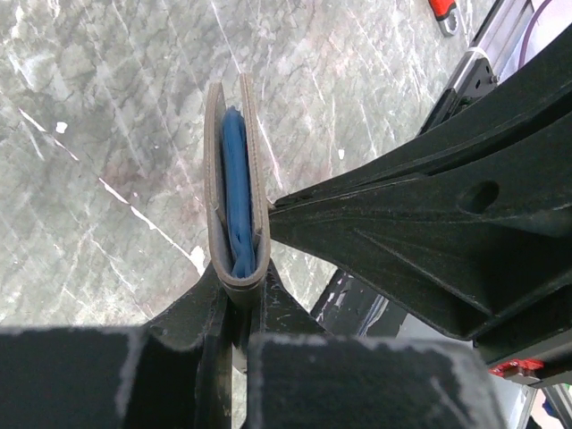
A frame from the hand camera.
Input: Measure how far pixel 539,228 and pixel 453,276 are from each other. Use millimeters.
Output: 32 mm
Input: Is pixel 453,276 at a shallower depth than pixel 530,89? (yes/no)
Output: No
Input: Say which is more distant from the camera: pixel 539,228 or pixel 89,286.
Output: Pixel 89,286
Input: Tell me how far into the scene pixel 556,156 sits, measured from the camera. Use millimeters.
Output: 79 mm
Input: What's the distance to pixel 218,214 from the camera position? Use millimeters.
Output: 99 mm
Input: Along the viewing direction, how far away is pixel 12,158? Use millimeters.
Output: 213 mm
